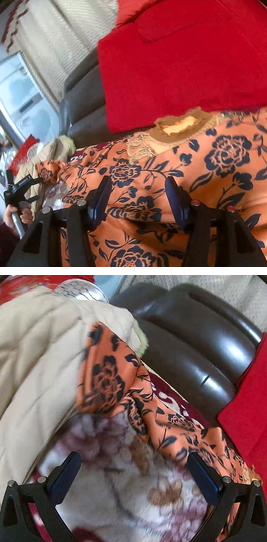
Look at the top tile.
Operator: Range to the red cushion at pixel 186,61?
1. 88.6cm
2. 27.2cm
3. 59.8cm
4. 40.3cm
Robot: 2
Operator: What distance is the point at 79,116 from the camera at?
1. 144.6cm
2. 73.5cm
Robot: 2
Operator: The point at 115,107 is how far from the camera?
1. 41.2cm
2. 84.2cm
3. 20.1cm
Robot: 1
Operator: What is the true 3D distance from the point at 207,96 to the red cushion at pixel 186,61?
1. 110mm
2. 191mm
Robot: 1
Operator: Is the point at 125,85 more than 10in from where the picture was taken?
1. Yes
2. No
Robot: 1
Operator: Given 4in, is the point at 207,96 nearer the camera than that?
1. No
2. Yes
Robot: 1
